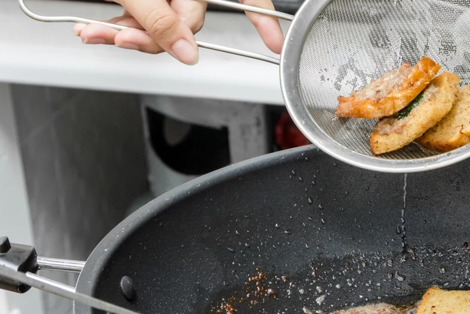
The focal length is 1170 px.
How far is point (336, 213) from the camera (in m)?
0.832
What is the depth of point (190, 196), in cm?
76.0
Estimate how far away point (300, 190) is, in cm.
81.3
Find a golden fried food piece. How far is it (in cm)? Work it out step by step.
Pixel: (389, 91)
Opposite edges: (338, 117), (439, 66)
Span in the image = sqrt((439 - 338)**2 + (117 - 66)**2) = 113 px
True span ~ 7.5 cm
Depth = focal length * true span / span in the image = 1170 * 7.5 / 113 = 77.7 cm
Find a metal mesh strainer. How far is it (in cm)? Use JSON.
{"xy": [411, 26], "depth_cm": 84.1}
